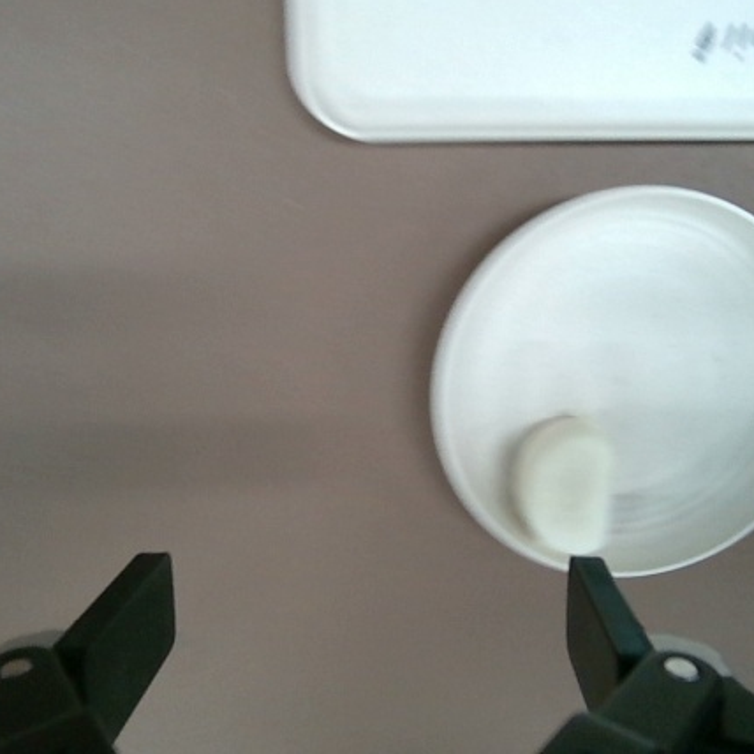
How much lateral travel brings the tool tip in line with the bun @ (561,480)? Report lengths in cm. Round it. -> right by 8
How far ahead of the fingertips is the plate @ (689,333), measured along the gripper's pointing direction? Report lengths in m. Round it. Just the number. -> 0.19
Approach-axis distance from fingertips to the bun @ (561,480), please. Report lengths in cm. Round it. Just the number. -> 16
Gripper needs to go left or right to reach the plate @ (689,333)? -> right
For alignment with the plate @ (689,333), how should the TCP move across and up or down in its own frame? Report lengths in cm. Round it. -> right by 15, then up by 5
